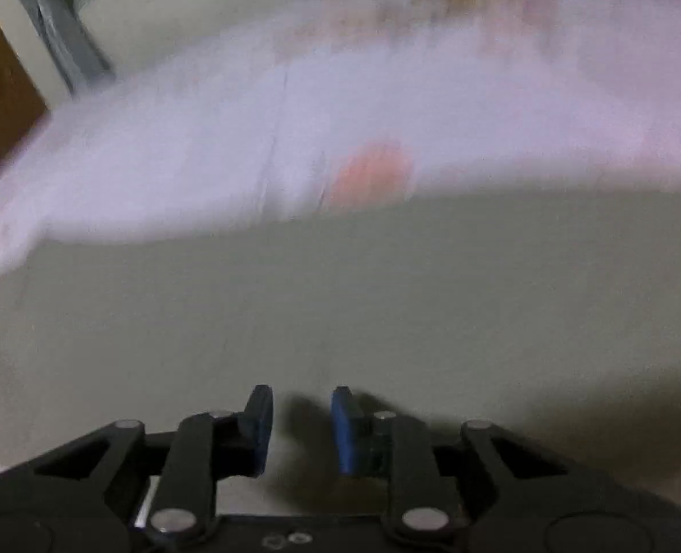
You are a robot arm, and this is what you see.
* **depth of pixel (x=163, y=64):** 1.02 m.
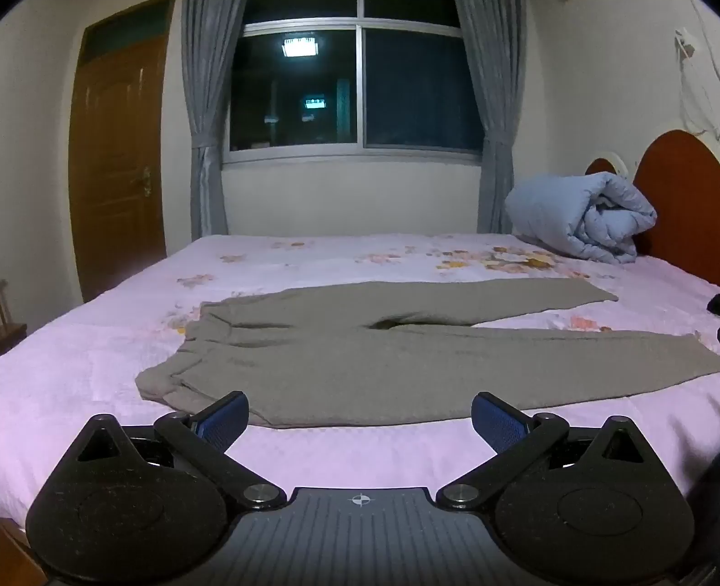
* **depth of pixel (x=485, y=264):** 0.90 m.
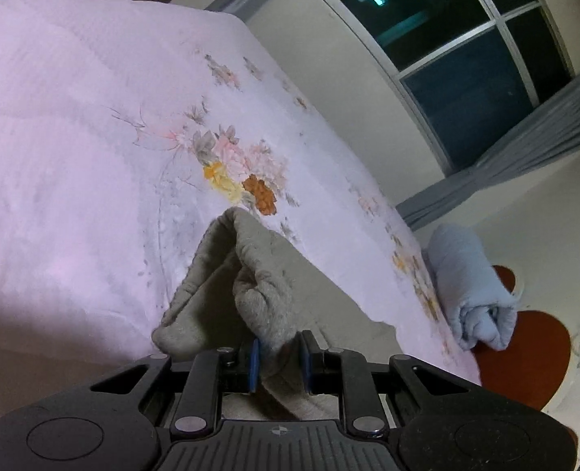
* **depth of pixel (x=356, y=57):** 1.44 m.
